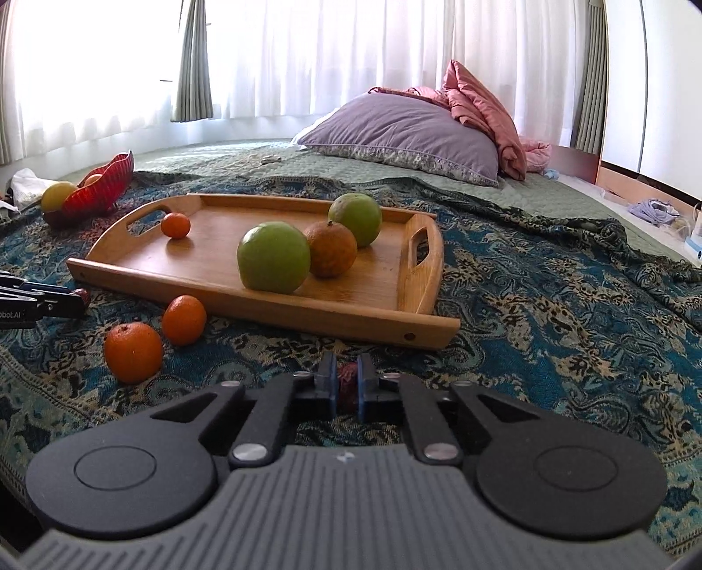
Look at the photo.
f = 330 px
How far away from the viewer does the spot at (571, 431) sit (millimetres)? It's roughly 55 millimetres from the lens.
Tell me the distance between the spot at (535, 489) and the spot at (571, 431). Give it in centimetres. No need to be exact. Looks like 2 centimetres.
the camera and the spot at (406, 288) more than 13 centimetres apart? yes
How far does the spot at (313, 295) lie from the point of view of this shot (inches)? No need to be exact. About 10 inches from the camera.
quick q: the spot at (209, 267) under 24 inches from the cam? yes
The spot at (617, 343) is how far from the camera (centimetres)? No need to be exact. Roughly 21 centimetres.
